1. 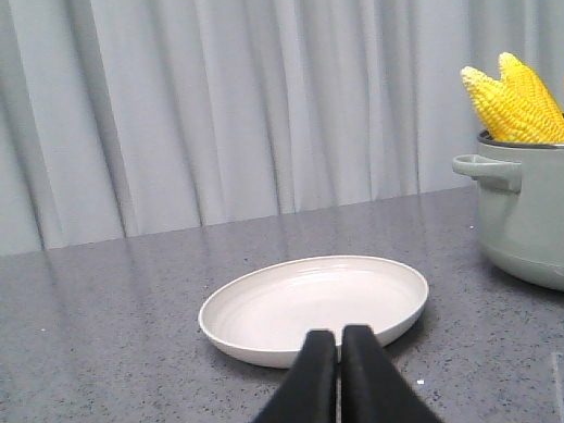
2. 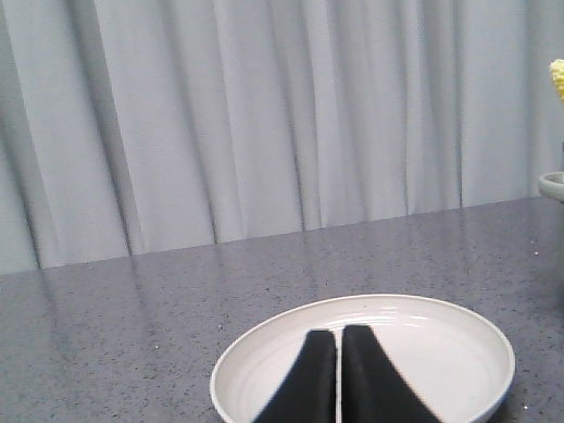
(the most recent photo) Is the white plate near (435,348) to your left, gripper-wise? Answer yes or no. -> no
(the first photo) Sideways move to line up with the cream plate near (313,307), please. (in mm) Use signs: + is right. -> -15
